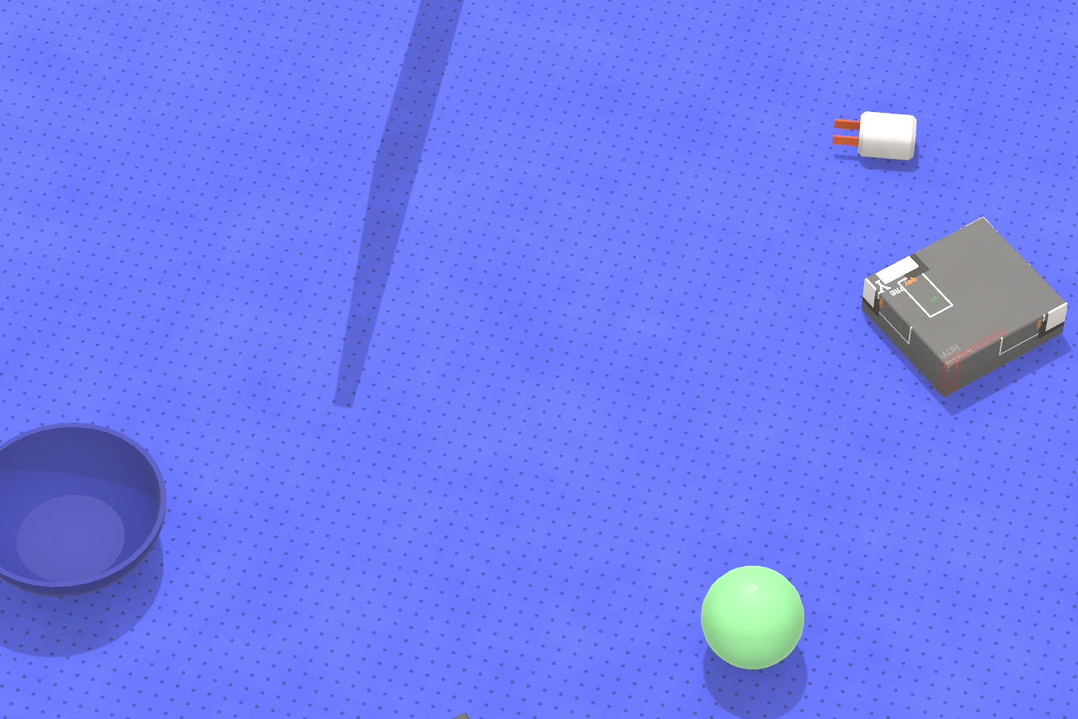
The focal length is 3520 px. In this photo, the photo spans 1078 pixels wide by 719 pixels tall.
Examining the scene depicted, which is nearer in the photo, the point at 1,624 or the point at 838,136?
the point at 1,624

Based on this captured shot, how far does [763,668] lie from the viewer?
1825mm

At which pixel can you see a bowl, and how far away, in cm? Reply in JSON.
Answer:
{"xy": [76, 508], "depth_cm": 189.9}

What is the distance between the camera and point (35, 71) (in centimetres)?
210.6

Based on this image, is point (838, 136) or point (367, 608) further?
point (838, 136)

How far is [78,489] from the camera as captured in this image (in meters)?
1.91

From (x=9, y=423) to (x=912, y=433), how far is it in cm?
49.8

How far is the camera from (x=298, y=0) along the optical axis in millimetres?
2143

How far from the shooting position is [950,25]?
83.87 inches

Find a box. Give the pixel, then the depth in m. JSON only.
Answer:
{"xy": [963, 306], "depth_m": 1.957}

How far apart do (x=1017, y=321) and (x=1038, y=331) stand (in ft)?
0.06

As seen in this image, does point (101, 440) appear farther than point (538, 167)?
No

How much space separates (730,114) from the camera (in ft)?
6.84

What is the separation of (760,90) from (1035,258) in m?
0.20

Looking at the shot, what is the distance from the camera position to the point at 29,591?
1.84 m

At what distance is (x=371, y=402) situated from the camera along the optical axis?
1950 millimetres

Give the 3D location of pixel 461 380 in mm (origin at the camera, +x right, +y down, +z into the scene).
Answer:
(-43, 12, 1959)

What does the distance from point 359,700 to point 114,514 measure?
17.9 centimetres

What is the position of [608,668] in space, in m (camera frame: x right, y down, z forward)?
(0.036, 0.162, 1.840)
